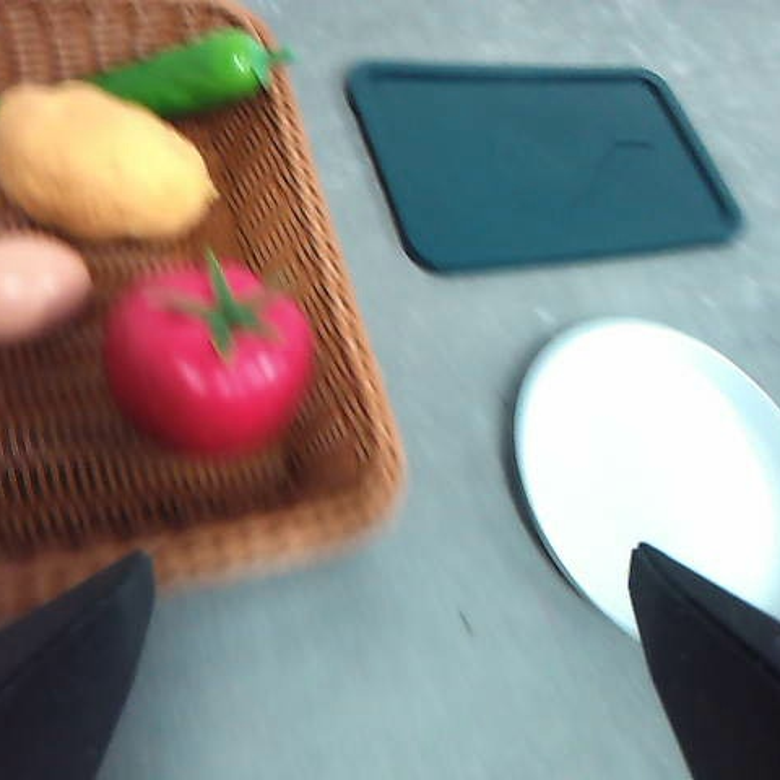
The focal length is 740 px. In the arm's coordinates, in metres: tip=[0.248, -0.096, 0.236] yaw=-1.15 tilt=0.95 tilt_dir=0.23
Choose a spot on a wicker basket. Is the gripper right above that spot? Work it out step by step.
Wicker basket: pixel (12, 483)
Where the gripper would land: (260, 744)
Offset right in the picture ≈ -0.113 m
Offset up in the picture ≈ 0.091 m
Picture right, in the arm's axes = (cos(yaw), sin(yaw)) = (cos(-1.15), sin(-1.15)) = (0.408, -0.913)
Picture up, in the arm's axes = (-sin(yaw), cos(yaw)) = (0.913, 0.408)
Move = offset right × picture right + offset up × picture up = -0.113 × (0.408, -0.913) + 0.091 × (0.913, 0.408) = (0.037, 0.140) m
Target = tip + move = (0.248, -0.096) + (0.037, 0.140) = (0.285, 0.044) m
Distance to move = √(0.037² + 0.140²) = 0.145 m
Lined up (within 0.02 m)? 0.145 ≥ 0.02, so no
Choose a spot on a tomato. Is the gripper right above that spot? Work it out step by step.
Tomato: pixel (207, 350)
Where the gripper would land: (260, 744)
Offset right in the picture ≈ -0.042 m
Offset up in the picture ≈ 0.122 m
Picture right, in the arm's axes = (cos(yaw), sin(yaw)) = (cos(-1.15), sin(-1.15)) = (0.408, -0.913)
Picture up, in the arm's axes = (-sin(yaw), cos(yaw)) = (0.913, 0.408)
Move = offset right × picture right + offset up × picture up = -0.042 × (0.408, -0.913) + 0.122 × (0.913, 0.408) = (0.094, 0.088) m
Target = tip + move = (0.248, -0.096) + (0.094, 0.088) = (0.342, -0.008) m
Distance to move = √(0.094² + 0.088²) = 0.129 m
Lined up (within 0.02 m)? 0.129 ≥ 0.02, so no
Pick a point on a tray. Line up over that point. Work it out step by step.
Tray: pixel (509, 166)
Where the gripper would land: (260, 744)
Offset right in the picture ≈ 0.130 m
Offset up in the picture ≈ 0.352 m
Picture right, in the arm's axes = (cos(yaw), sin(yaw)) = (cos(-1.15), sin(-1.15)) = (0.408, -0.913)
Picture up, in the arm's axes = (-sin(yaw), cos(yaw)) = (0.913, 0.408)
Move = offset right × picture right + offset up × picture up = 0.130 × (0.408, -0.913) + 0.352 × (0.913, 0.408) = (0.374, 0.025) m
Target = tip + move = (0.248, -0.096) + (0.374, 0.025) = (0.622, -0.071) m
Distance to move = √(0.374² + 0.025²) = 0.375 m
Lined up before moving (within 0.02 m)? 0.375 ≥ 0.02, so no
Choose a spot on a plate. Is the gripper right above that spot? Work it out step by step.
Plate: pixel (650, 442)
Where the gripper would land: (260, 744)
Offset right in the picture ≈ 0.206 m
Offset up in the picture ≈ 0.161 m
Picture right, in the arm's axes = (cos(yaw), sin(yaw)) = (cos(-1.15), sin(-1.15)) = (0.408, -0.913)
Picture up, in the arm's axes = (-sin(yaw), cos(yaw)) = (0.913, 0.408)
Move = offset right × picture right + offset up × picture up = 0.206 × (0.408, -0.913) + 0.161 × (0.913, 0.408) = (0.231, -0.122) m
Target = tip + move = (0.248, -0.096) + (0.231, -0.122) = (0.479, -0.218) m
Distance to move = √(0.231² + (-0.122)²) = 0.261 m
Lined up (within 0.02 m)? 0.261 ≥ 0.02, so no
